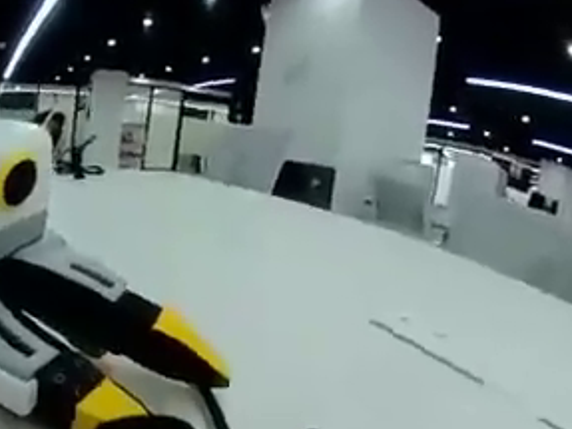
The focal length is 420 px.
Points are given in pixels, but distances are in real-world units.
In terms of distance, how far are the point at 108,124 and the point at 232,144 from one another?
14.780ft

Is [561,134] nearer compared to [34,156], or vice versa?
[34,156]

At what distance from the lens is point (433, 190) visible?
2507 mm

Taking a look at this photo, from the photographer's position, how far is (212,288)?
382 mm

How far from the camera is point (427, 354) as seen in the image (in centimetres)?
32.3

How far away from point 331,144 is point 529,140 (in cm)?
417.3

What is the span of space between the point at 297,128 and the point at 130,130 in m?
3.631

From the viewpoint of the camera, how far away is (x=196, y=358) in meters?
0.191

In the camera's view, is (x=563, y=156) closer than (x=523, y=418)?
No

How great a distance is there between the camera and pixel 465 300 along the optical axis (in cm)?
52.5

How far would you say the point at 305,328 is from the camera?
12.90 inches

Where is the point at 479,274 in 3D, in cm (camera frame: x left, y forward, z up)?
(-37.5, 74.4, -9.6)

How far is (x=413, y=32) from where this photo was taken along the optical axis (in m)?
3.100

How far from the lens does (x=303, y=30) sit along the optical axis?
10.214ft

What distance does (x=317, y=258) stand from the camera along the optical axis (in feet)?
1.961

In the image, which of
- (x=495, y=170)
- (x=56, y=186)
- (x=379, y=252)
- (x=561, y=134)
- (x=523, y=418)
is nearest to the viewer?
(x=523, y=418)

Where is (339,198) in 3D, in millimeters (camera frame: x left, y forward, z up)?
(-377, 2943, 119)

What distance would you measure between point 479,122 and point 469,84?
80.5cm

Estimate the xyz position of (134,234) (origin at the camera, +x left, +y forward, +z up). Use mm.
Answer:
(209, 557, -23)

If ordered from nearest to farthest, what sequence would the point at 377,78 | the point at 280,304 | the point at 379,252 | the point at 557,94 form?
the point at 280,304
the point at 379,252
the point at 377,78
the point at 557,94

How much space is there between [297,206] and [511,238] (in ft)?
1.992

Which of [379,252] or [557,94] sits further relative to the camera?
[557,94]

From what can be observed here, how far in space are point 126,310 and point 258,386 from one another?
0.089 meters
